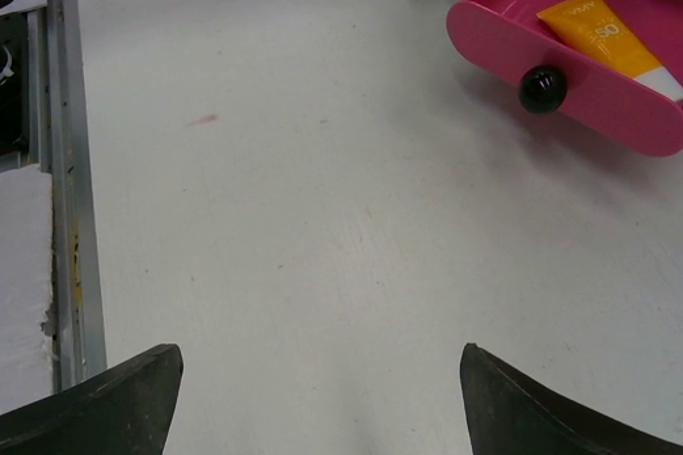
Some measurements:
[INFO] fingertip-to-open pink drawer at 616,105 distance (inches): 11.0
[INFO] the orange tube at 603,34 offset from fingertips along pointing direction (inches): 10.7
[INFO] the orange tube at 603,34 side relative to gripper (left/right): right
